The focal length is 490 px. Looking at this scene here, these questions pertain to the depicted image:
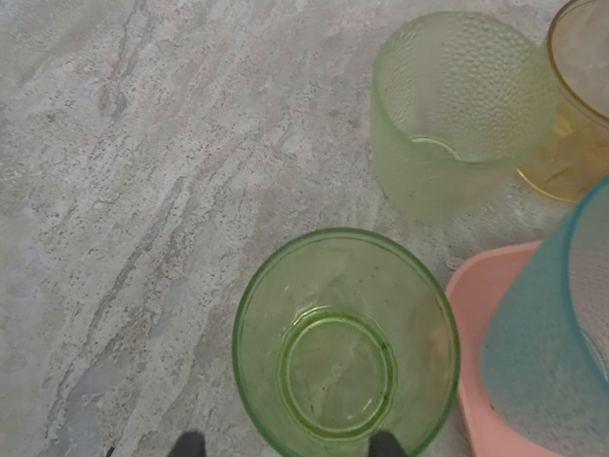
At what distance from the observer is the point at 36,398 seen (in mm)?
237

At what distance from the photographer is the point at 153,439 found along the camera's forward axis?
23.0 cm

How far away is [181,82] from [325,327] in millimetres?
167

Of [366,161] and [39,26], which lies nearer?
[366,161]

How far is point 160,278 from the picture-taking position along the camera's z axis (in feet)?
0.840

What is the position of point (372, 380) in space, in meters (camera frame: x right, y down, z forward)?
(0.031, 0.064, 0.235)

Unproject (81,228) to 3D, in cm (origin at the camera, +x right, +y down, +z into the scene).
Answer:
(-12.3, -0.1, 26.7)

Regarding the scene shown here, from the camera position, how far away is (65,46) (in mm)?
313

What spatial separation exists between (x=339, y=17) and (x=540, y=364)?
0.242m

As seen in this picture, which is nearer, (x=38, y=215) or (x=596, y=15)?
(x=596, y=15)

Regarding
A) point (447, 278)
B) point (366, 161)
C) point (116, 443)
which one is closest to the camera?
point (116, 443)

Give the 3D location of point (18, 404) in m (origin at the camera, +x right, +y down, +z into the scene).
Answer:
(-0.135, 0.076, 0.236)

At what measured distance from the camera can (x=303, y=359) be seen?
23.7 centimetres

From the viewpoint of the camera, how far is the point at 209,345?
9.58 inches

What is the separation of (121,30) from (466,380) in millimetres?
285

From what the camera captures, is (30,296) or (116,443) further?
(30,296)

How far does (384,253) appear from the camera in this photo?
0.181m

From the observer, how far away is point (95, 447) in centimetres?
22.9

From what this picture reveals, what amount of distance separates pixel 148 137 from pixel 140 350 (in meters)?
0.115

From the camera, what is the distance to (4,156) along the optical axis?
28.4 cm

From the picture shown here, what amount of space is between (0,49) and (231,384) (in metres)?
0.260

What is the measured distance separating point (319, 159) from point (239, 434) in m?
0.137

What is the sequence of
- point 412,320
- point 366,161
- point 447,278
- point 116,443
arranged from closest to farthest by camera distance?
point 412,320 → point 116,443 → point 447,278 → point 366,161
